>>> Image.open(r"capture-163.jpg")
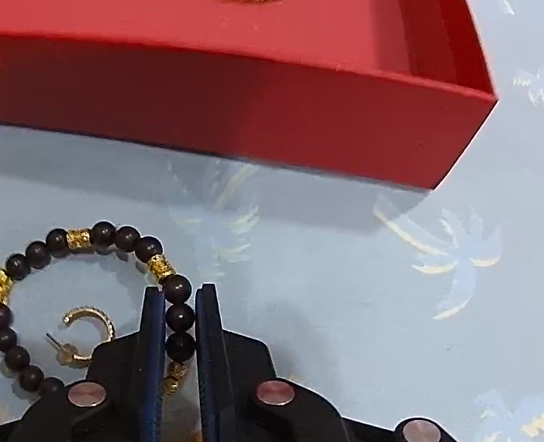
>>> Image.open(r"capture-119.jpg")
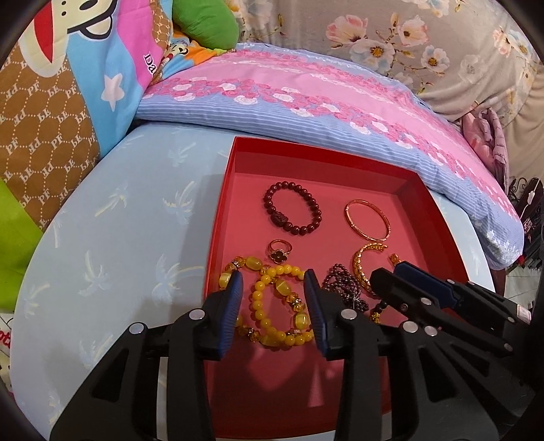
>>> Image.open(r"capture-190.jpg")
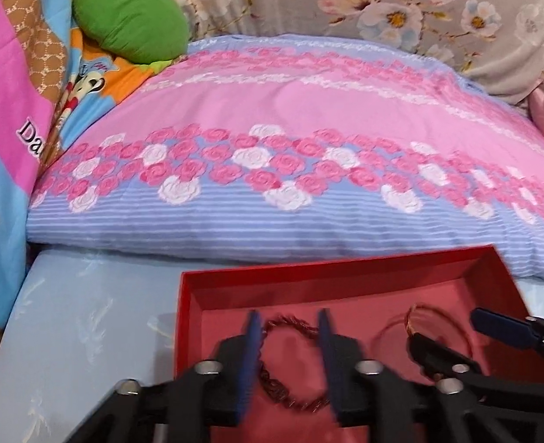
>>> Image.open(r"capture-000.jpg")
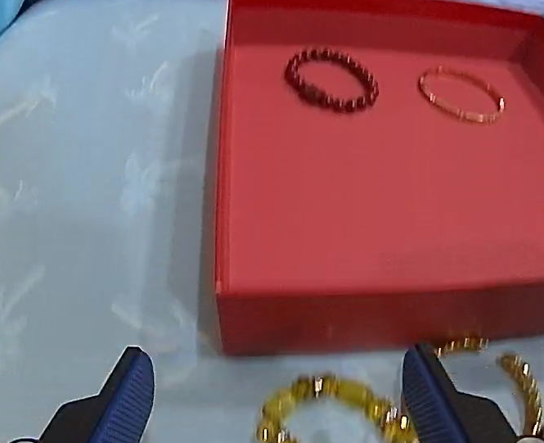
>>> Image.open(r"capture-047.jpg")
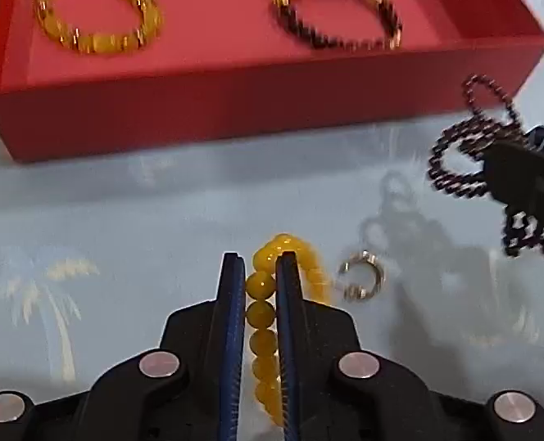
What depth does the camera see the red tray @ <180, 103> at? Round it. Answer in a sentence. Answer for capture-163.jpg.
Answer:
The red tray @ <180, 103> sits about 0.14 m away.
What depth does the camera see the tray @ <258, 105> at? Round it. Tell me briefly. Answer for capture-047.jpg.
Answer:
About 0.19 m from the camera.
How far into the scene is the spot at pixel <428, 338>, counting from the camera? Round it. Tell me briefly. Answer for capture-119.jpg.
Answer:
0.06 m from the camera.
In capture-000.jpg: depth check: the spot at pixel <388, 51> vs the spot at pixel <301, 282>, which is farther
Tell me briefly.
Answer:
Probably the spot at pixel <388, 51>.
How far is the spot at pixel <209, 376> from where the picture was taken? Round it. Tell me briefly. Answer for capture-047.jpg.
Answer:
Around 0.08 m.
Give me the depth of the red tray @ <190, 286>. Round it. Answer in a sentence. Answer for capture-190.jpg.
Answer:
The depth is 0.16 m.
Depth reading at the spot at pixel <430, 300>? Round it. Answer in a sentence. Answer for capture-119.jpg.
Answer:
That's 0.09 m.
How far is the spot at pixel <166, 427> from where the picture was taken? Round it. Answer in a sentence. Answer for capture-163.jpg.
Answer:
It's roughly 0.12 m from the lens.
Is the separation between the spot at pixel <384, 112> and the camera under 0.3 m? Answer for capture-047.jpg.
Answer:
yes
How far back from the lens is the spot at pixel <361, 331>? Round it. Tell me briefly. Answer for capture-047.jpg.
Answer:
Roughly 0.18 m.
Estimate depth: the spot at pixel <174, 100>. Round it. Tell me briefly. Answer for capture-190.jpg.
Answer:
Estimated at 0.36 m.
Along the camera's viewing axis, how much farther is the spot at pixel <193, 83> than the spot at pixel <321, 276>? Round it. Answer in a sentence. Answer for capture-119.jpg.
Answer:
I'd say 0.15 m.
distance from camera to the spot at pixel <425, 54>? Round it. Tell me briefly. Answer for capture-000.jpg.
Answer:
0.35 m or so.
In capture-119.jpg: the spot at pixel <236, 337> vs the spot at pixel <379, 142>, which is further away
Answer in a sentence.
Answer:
The spot at pixel <379, 142> is the more distant one.
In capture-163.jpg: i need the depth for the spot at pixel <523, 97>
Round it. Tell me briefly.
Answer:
0.20 m or so.
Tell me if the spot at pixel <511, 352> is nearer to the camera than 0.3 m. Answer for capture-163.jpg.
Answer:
yes
